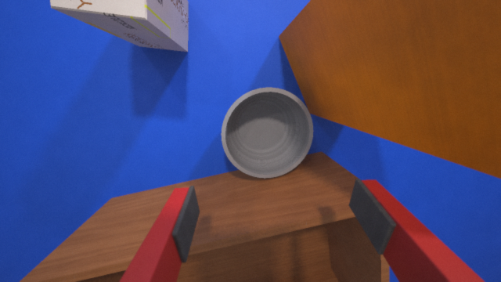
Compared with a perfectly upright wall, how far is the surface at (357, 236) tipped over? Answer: 0 degrees.
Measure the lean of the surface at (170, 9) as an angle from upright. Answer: 0 degrees.
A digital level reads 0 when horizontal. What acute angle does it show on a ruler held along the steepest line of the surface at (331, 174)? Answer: 90 degrees.
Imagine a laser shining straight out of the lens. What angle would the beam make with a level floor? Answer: 74 degrees.
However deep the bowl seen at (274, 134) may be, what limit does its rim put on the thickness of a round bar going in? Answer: 8.0 cm.
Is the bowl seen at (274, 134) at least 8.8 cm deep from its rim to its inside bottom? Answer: No.
